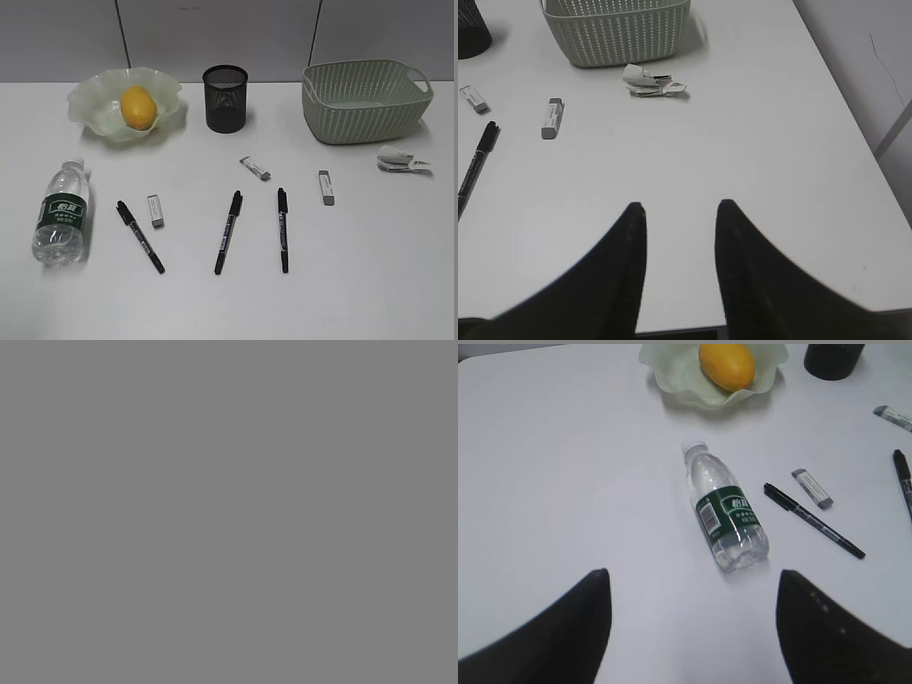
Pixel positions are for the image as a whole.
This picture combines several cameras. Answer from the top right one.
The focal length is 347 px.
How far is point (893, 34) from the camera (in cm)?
43.5
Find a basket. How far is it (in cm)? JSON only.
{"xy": [614, 32], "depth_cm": 47.8}
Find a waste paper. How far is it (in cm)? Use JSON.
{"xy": [651, 80], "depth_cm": 48.0}
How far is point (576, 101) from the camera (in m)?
0.485
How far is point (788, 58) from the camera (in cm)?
54.7
